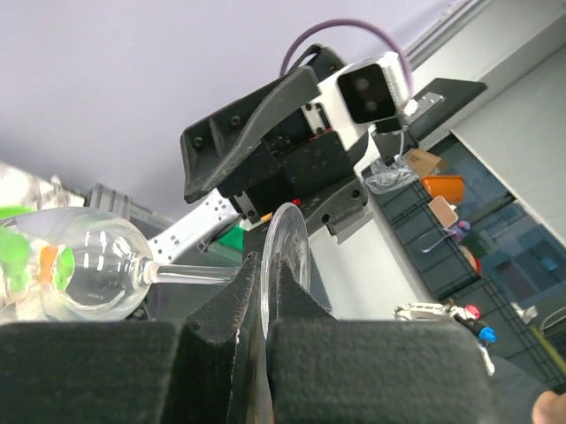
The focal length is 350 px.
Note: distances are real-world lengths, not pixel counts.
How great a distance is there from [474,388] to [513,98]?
328.0 cm

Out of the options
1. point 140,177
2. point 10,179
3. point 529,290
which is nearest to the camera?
point 10,179

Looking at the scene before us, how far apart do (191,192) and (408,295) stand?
88.71 inches

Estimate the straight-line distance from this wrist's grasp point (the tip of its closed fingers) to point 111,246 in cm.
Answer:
8.1

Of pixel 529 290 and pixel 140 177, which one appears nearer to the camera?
pixel 140 177

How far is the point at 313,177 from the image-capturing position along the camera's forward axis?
0.893 ft

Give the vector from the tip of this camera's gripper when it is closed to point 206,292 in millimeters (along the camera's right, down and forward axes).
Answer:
(-183, 164, 678)

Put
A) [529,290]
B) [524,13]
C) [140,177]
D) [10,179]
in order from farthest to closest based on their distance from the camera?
1. [524,13]
2. [529,290]
3. [140,177]
4. [10,179]

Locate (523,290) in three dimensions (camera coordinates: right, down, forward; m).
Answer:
(1.457, 0.454, 2.104)

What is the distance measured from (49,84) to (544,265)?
255.6 centimetres

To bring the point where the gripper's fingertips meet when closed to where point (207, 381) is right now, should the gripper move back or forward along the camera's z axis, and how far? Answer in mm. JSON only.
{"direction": "back", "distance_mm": 96}

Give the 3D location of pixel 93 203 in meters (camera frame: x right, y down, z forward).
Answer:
(-0.409, -0.027, 0.730)

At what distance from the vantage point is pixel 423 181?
2.483 metres

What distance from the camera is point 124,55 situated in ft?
1.916

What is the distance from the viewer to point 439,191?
8.118 ft

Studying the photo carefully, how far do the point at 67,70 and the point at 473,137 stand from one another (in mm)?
2865

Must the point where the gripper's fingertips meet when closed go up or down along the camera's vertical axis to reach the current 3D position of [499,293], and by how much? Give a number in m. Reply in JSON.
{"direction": "down", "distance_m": 0.405}

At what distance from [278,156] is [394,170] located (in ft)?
7.726

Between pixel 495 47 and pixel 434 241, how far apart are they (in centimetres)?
156.6

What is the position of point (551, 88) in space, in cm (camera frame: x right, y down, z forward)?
(193.7, -93.2, 250.0)

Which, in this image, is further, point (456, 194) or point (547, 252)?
point (456, 194)

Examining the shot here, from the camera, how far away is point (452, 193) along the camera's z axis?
8.243 feet

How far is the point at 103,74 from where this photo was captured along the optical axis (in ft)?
1.967

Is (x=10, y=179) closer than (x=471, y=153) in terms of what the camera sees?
Yes

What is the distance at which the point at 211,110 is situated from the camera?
0.698 meters

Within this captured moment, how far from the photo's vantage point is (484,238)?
2377 mm

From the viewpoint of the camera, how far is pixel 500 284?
218.9 centimetres
